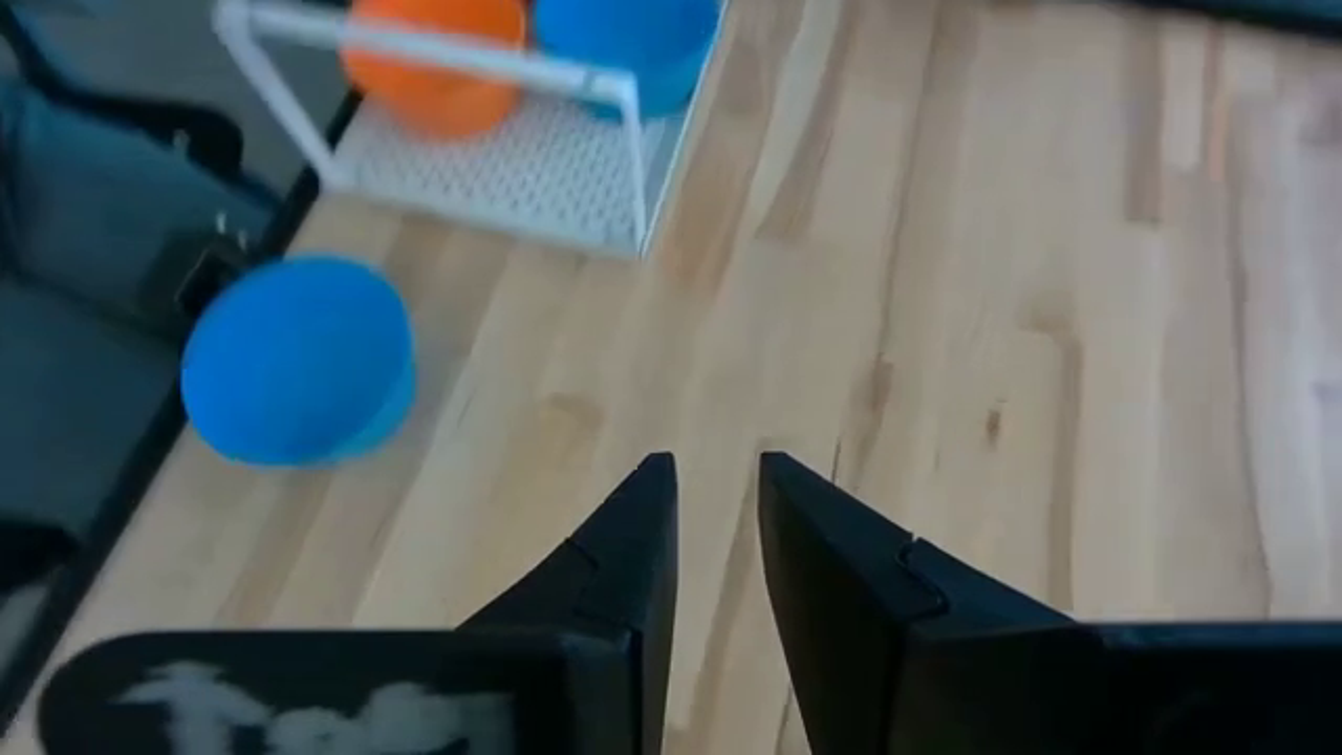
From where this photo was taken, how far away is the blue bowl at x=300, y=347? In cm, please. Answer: Approx. 40.3cm.
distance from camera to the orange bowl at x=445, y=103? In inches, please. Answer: Approx. 16.6in.
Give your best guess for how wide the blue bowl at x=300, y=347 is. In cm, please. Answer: Approx. 11.7cm.
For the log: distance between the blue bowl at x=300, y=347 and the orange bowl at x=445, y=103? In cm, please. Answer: Approx. 17.2cm.
